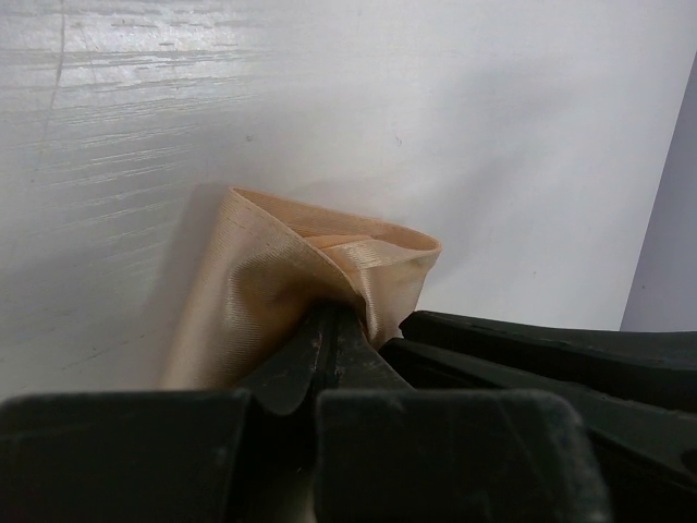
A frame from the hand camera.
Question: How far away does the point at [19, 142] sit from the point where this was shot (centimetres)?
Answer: 8.3 centimetres

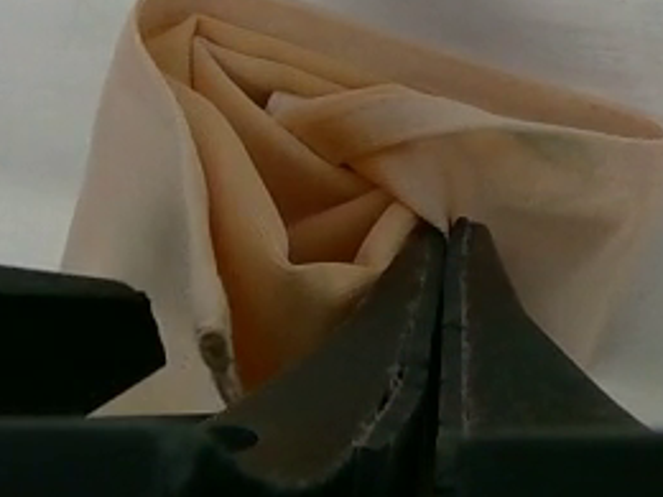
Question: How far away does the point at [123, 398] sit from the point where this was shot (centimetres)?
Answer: 14.4 centimetres

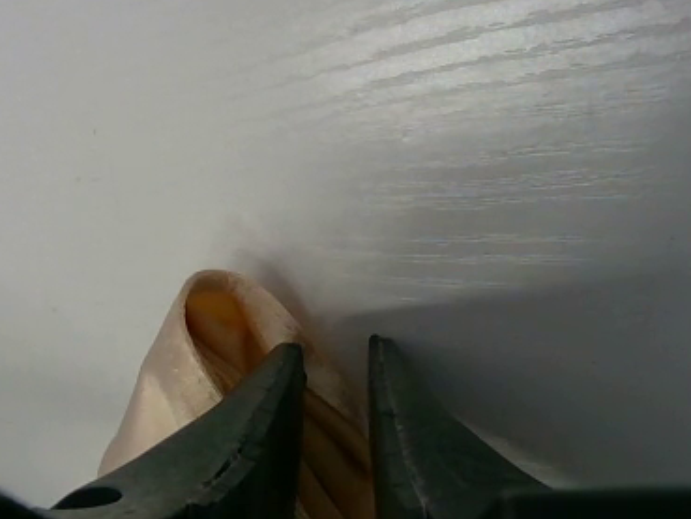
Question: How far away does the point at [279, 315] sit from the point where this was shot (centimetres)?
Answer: 15.3 centimetres

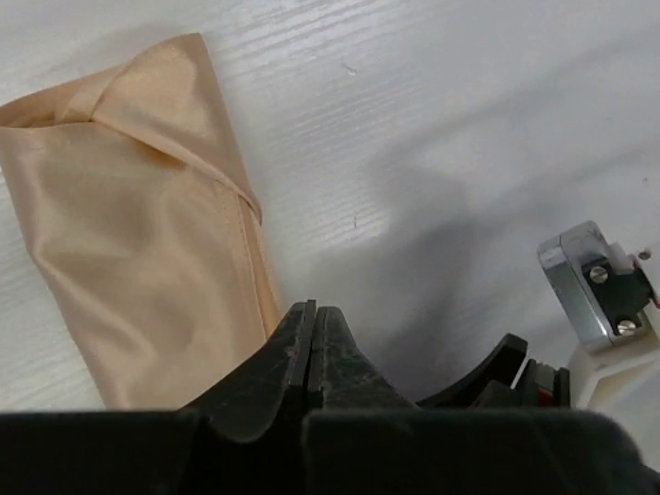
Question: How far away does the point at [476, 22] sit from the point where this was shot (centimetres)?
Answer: 23.8 centimetres

